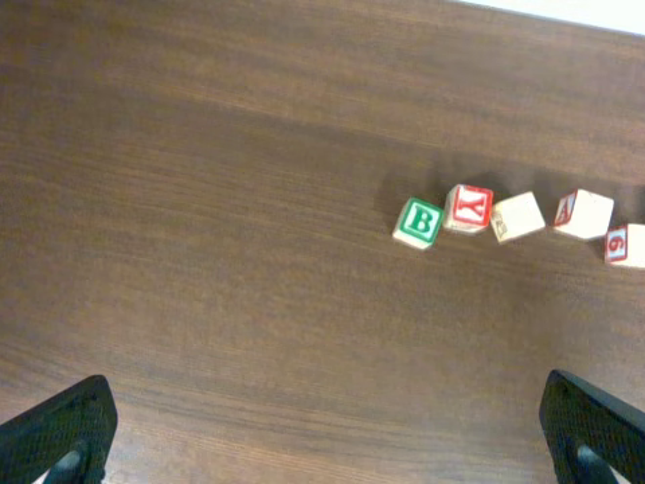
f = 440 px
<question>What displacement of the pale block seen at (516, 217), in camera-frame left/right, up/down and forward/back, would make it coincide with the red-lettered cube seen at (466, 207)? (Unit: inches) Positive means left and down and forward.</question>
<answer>(1.6, -0.3, 0.0)</answer>
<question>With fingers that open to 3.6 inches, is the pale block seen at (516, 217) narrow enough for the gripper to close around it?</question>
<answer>Yes</answer>
